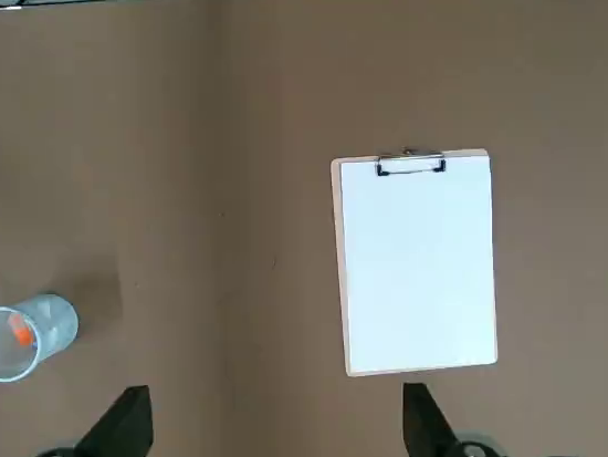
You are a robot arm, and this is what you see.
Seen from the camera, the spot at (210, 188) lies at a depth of 59.4 cm.
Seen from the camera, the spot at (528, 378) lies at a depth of 61.4 cm.
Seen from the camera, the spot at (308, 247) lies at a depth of 60.1 cm.
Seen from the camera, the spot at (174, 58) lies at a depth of 58.7 cm.
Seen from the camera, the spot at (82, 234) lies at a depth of 59.1 cm.
